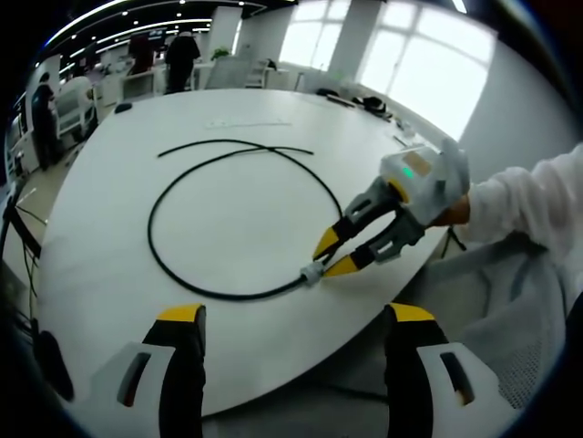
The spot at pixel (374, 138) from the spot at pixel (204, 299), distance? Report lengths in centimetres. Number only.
87.7

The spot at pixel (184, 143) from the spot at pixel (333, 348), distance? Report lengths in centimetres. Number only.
50.2

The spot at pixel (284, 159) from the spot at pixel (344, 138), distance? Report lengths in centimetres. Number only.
33.7

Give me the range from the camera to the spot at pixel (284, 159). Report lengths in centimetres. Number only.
42.8

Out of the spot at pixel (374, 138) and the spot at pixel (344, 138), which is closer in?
spot at pixel (344, 138)

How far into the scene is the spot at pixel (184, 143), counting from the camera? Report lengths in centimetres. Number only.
39.0

